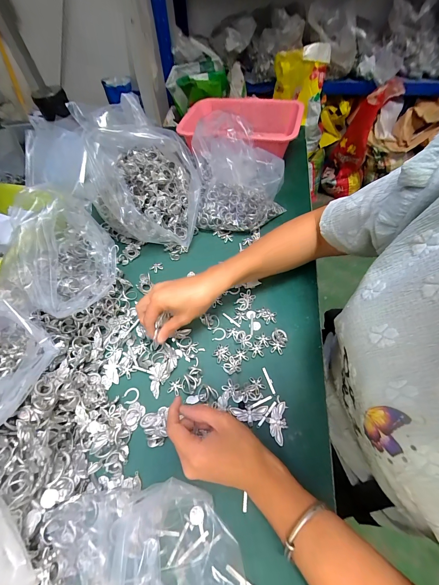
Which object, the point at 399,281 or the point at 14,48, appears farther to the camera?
the point at 14,48

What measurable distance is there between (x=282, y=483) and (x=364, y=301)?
19.8cm

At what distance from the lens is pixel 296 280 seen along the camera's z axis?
438 millimetres

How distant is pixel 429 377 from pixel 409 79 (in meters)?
1.895

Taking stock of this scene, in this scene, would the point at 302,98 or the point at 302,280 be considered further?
the point at 302,98

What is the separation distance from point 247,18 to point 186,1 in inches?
14.39

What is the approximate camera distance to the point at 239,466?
242mm

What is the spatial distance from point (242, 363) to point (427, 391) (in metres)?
0.216

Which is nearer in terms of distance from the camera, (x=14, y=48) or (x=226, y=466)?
(x=226, y=466)

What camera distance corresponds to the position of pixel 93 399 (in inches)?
13.12

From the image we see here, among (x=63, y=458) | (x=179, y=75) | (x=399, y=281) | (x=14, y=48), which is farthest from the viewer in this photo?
(x=179, y=75)

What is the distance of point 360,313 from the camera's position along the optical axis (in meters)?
0.251

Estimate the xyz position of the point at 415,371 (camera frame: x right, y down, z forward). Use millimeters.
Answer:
(160, 65, 204)

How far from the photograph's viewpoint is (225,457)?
239mm

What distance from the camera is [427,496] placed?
0.609 feet

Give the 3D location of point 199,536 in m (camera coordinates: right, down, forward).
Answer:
(-0.020, 0.256, 0.262)

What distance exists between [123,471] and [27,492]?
0.307 ft

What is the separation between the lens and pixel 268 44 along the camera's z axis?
133.1 centimetres

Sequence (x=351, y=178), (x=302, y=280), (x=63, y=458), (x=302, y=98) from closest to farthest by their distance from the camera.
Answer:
(x=63, y=458), (x=302, y=280), (x=302, y=98), (x=351, y=178)

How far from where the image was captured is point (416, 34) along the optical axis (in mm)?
1305

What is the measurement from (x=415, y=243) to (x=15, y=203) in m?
0.721

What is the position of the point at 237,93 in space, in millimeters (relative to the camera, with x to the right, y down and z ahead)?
(105, -1170, 1473)

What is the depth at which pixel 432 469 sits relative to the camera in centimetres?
17.9
